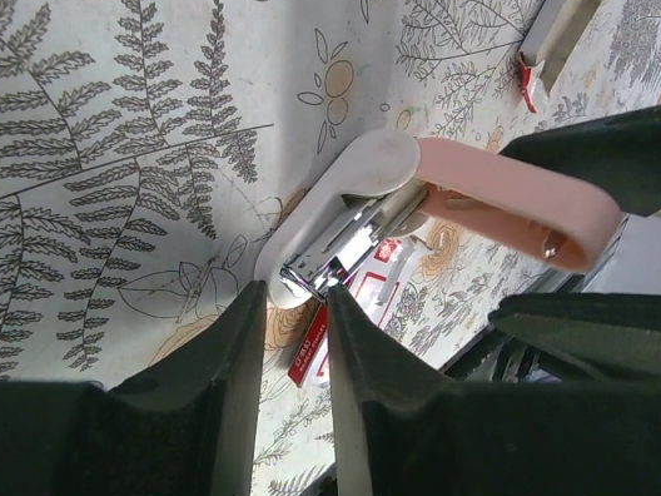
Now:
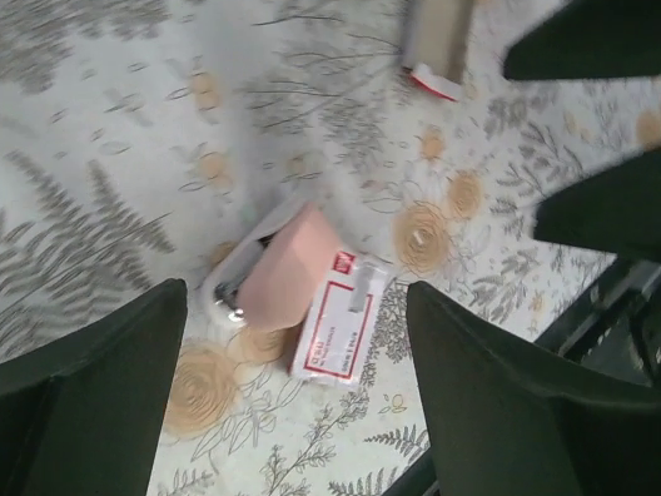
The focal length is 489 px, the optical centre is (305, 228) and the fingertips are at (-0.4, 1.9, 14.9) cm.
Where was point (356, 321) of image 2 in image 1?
[378, 313]
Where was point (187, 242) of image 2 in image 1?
[272, 173]
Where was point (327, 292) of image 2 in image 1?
[363, 282]
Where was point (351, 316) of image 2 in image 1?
[376, 308]
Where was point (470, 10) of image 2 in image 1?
[584, 23]
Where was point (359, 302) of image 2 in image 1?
[386, 293]
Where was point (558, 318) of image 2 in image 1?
[473, 338]
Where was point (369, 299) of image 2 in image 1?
[394, 291]
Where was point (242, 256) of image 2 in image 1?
[322, 216]
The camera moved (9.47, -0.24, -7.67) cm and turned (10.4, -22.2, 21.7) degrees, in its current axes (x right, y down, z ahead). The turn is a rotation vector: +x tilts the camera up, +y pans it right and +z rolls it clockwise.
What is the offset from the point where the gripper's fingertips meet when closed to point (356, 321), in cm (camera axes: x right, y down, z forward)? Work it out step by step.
Match in image 1: (378, 313)
Lens distortion: small
With the camera's turn undone = (378, 313) rotated by (-10.4, 22.2, -21.7) degrees = (654, 348)
Parallax in x = 654 − 356 = 298 px
Pixels from centre = 654 − 305 = 349 px
Depth = (focal length × move right − pixels from centre × move ahead) / parallax = (489 × 9.47 − 349 × (-7.67)) / 298 = (4630.83 − (-2676.83)) / 298 = 7307.66 / 298 = 24.5 cm
Right of the camera = (x − centre x) × depth / focal length = (356 − 305) × 24.5 / 489 = 2.6 cm
Down from the camera = (y − centre y) × depth / focal length = (321 − 228) × 24.5 / 489 = 4.7 cm
From the fingertips = (right, down, depth) − fingertips = (2.6, 4.7, 24.5) − (-0.4, 1.9, 14.9) = (3.0, 2.8, 9.6) cm
Would the fingertips close on that exact spot? no
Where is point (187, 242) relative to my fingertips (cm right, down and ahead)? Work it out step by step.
Match in image 1: (272, 173)
Lens distortion: small
With the camera's turn undone = (272, 173) rotated by (-10.4, 22.2, -21.7) degrees = (461, 240)
Parallax in x = 461 − 187 = 274 px
Pixels from centre = 461 − 305 = 156 px
Depth = (focal length × move right − pixels from centre × move ahead) / parallax = (489 × 9.47 − 156 × (-7.67)) / 274 = (4630.83 − (-1196.52)) / 274 = 5827.35 / 274 = 21.3 cm
Right of the camera = (x − centre x) × depth / focal length = (187 − 305) × 21.3 / 489 = -5.1 cm
Down from the camera = (y − centre y) × depth / focal length = (242 − 228) × 21.3 / 489 = 0.6 cm
From the fingertips = (right, down, depth) − fingertips = (-5.1, 0.6, 21.3) − (-0.4, 1.9, 14.9) = (-4.7, -1.3, 6.4) cm
Would the fingertips close on that exact spot? no
